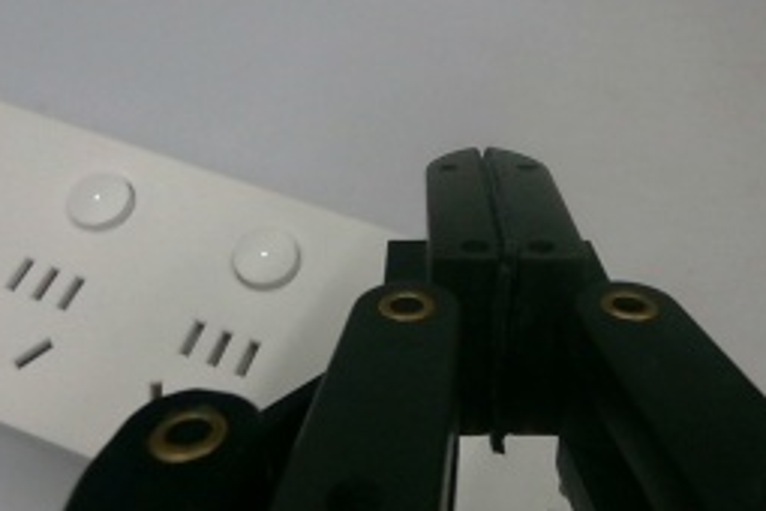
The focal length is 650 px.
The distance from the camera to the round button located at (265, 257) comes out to 6 inches.
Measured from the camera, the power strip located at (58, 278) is 6 inches away.
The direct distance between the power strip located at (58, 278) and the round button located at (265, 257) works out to 2 inches.
